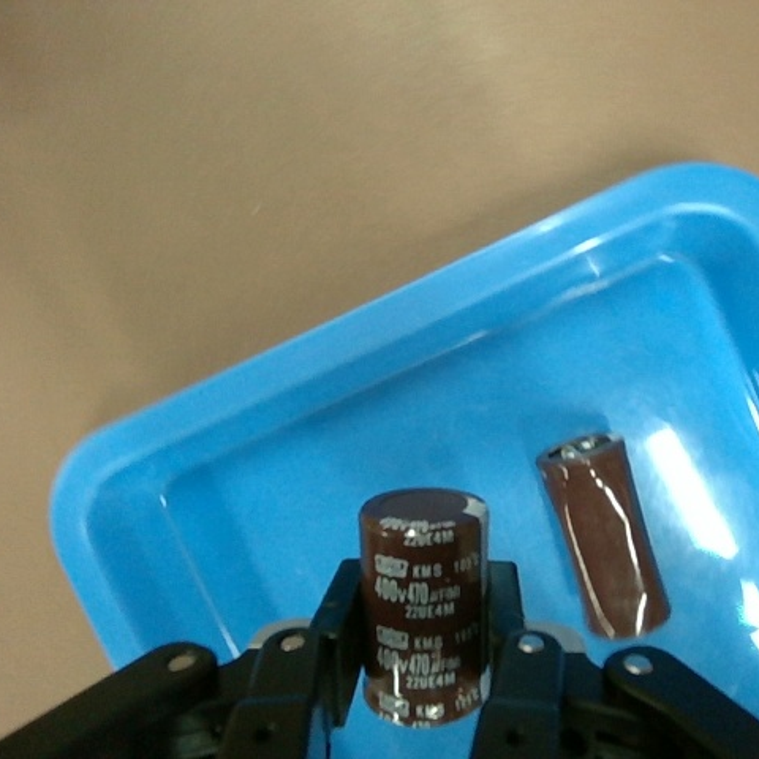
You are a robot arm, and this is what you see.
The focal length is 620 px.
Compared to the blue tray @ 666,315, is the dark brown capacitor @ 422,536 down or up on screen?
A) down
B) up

A

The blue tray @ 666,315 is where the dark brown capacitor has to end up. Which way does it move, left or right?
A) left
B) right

B

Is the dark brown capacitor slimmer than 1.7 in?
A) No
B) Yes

B

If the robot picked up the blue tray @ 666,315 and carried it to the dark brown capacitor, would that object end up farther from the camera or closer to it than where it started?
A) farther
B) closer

B

